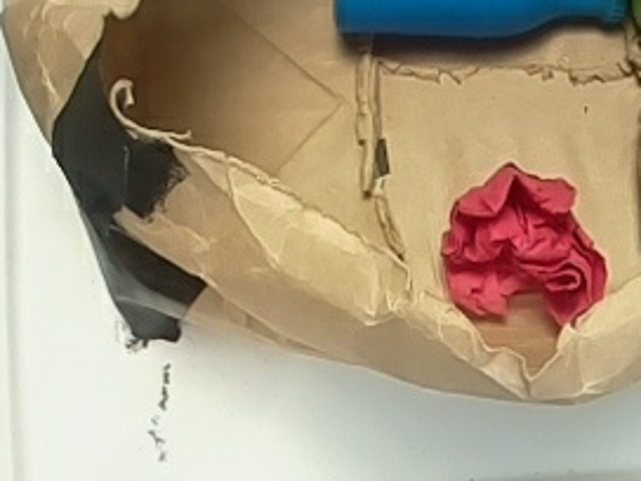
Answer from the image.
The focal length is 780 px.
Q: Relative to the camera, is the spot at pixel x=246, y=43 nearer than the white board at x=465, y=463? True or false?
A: False.
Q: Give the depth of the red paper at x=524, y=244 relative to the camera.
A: 25.3 centimetres.
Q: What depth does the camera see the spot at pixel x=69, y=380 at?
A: 29.4 centimetres.
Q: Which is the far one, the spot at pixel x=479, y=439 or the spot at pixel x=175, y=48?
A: The spot at pixel x=175, y=48.
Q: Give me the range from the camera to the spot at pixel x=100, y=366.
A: 29.3 centimetres.
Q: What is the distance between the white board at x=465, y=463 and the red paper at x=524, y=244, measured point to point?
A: 8.2 centimetres.
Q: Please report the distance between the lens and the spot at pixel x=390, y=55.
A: 31.0 centimetres.
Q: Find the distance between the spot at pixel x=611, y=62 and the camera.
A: 30.0 centimetres.
